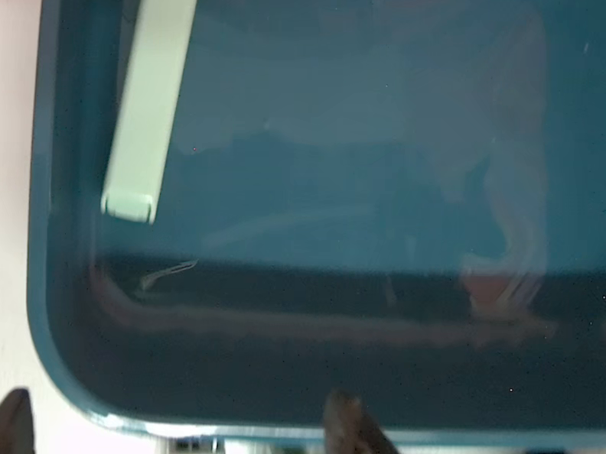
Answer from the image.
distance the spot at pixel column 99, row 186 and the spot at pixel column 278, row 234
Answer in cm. Approximately 10 cm
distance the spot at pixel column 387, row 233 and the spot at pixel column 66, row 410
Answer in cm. Approximately 19 cm
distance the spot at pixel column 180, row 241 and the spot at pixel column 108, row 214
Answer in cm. Approximately 4 cm
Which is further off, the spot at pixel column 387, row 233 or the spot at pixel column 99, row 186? The spot at pixel column 387, row 233
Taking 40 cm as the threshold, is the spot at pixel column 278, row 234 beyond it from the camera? No
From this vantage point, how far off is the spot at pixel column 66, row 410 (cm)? Approximately 26 cm
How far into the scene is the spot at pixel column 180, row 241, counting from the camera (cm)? Approximately 27 cm
